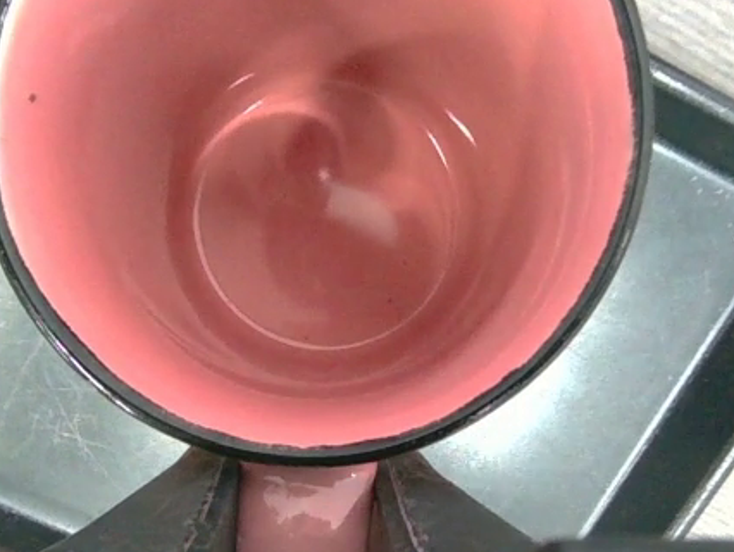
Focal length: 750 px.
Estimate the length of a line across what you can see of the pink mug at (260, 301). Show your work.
Real span ~ 7.2 cm
Edges: (24, 301), (595, 301)
Span in pixels = 595 - 24 = 571 px
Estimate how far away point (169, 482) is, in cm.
10.3
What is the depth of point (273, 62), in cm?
13.6
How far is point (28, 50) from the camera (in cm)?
9.7
